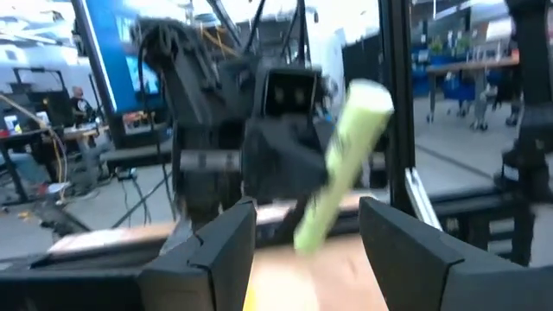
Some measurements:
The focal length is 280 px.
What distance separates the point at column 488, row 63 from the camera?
358.6 centimeters
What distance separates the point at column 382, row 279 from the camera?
8.7 centimeters
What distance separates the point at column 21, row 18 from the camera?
375.0 centimeters
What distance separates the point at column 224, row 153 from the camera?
36.6 centimeters
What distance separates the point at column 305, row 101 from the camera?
23.9 centimeters
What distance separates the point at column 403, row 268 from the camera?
7.5 centimeters
